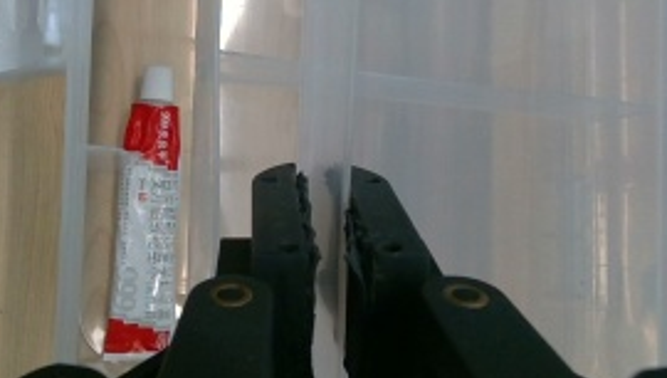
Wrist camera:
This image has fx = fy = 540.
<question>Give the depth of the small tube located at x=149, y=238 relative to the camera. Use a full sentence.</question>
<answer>From where the picture was taken, the small tube located at x=149, y=238 is about 22.5 cm away.</answer>
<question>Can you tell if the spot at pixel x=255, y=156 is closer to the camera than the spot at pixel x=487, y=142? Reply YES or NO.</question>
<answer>NO</answer>
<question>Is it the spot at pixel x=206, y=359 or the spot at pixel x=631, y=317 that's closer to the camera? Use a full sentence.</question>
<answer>Between the spot at pixel x=206, y=359 and the spot at pixel x=631, y=317, the one that comes first in depth is the spot at pixel x=206, y=359.</answer>
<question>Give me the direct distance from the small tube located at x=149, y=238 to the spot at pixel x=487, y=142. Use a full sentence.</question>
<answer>The direct distance between the small tube located at x=149, y=238 and the spot at pixel x=487, y=142 works out to 14.3 cm.</answer>
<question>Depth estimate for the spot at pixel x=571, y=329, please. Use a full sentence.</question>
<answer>Measured from the camera, the spot at pixel x=571, y=329 is 22.9 cm away.</answer>
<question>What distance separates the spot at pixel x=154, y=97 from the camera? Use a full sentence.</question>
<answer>The spot at pixel x=154, y=97 lies at roughly 23.0 cm from the camera.</answer>
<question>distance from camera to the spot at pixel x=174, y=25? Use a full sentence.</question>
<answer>From where the picture was taken, the spot at pixel x=174, y=25 is about 25.4 cm away.</answer>
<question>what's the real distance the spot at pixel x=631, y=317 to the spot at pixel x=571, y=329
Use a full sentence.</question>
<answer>The vector from the spot at pixel x=631, y=317 to the spot at pixel x=571, y=329 has a length of 3.1 cm.</answer>
